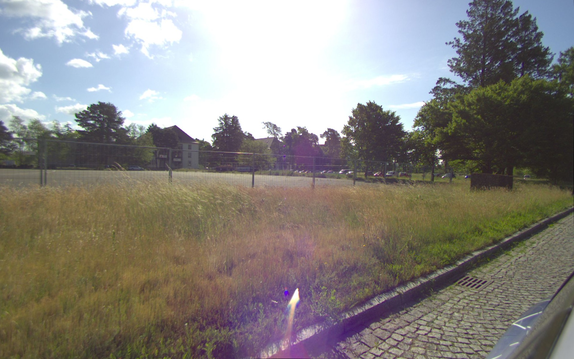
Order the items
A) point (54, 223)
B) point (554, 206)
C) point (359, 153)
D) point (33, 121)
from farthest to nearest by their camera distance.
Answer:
point (33, 121), point (359, 153), point (554, 206), point (54, 223)

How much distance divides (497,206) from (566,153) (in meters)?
26.7

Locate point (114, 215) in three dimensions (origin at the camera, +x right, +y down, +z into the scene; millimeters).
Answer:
(-3138, 699, 5517)

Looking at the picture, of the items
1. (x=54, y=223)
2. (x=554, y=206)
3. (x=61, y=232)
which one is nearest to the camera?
(x=61, y=232)

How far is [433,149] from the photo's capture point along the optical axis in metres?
39.0

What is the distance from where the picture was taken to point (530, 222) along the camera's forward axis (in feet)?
28.7

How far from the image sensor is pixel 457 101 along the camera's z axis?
32502mm

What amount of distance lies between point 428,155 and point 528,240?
32758 millimetres

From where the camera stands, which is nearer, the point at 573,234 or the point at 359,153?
the point at 573,234

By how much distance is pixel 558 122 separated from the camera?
1033 inches

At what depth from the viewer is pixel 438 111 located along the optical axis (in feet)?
118

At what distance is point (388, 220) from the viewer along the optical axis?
6.22 metres

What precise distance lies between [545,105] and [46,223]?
36.2 meters

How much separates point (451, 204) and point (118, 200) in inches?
324

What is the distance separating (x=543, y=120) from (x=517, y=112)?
2.16 m

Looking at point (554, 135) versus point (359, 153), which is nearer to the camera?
point (554, 135)

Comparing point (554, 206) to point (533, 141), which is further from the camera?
point (533, 141)

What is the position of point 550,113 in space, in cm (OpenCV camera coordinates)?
(2418, -541, 2687)

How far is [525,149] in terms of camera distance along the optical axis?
2862 cm

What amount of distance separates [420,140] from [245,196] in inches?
1347

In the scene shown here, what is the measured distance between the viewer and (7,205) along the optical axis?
4243 millimetres

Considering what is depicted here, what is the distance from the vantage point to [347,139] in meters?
45.7

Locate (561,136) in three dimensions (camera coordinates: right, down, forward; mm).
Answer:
(26047, -3580, 27796)
